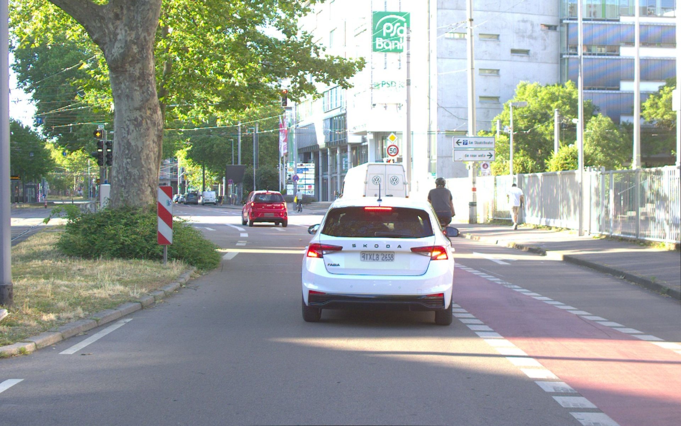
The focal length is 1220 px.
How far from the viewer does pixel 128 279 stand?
58.1ft

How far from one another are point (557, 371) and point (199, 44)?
20.1m

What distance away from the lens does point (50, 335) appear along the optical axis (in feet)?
38.1

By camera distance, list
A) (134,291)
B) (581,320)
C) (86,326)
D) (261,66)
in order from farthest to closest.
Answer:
(261,66), (134,291), (581,320), (86,326)

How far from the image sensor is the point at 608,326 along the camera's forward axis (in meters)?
14.4

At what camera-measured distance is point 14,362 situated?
1042 cm

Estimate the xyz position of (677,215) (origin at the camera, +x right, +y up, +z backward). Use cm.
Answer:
(810, -16, -2899)

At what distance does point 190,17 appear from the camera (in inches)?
1214

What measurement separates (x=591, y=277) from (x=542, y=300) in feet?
16.9

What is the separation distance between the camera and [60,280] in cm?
1644

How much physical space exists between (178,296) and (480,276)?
23.7ft

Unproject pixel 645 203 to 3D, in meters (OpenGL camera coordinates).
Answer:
(8.01, 0.13, -31.69)

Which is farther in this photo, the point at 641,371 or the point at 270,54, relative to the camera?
the point at 270,54

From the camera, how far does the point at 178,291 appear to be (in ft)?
55.0

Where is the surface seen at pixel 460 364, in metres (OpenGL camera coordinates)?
(1.08, -1.36, -10.75)

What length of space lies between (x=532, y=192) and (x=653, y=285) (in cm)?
2335

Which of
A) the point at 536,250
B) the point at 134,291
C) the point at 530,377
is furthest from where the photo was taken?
the point at 536,250

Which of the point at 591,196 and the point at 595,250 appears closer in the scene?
the point at 595,250

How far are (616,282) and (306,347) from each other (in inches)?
445

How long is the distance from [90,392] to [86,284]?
25.4 ft

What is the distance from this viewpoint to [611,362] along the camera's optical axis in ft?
36.5

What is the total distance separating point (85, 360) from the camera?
10.6 m

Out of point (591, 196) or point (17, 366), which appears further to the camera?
point (591, 196)
